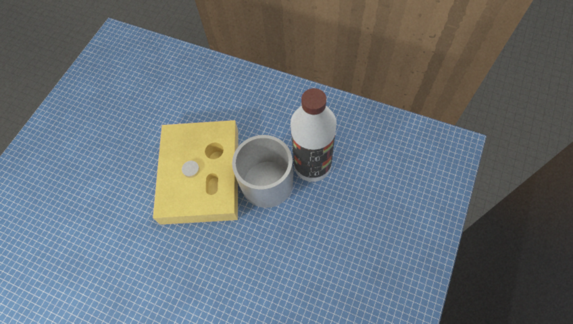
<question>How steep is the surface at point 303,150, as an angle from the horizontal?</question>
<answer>about 90°</answer>
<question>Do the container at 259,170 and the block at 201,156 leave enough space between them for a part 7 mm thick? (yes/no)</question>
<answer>no</answer>
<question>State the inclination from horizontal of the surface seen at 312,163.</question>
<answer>about 90°</answer>
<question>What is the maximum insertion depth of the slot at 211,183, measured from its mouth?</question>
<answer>about 18 mm</answer>
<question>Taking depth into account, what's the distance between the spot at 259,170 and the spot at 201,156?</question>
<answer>about 93 mm</answer>
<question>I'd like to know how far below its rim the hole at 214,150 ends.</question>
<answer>about 31 mm</answer>
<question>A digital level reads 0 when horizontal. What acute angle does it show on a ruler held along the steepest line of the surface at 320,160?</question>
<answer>about 90°</answer>
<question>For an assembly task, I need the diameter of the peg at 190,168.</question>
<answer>about 25 mm</answer>
